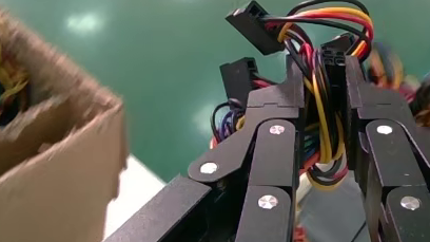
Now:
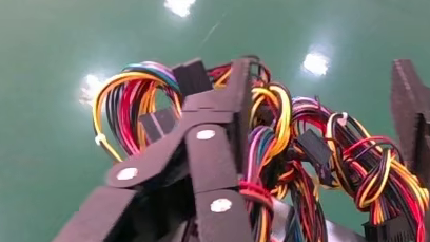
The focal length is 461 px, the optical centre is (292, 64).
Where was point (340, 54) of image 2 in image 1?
out of view
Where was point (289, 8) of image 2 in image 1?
[406, 63]
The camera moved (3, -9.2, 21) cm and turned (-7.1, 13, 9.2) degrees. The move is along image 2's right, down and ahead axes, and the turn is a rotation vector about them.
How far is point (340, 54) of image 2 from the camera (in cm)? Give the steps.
In image 1: out of view, so can't triangulate
Depth by eye ≈ 221.1 cm
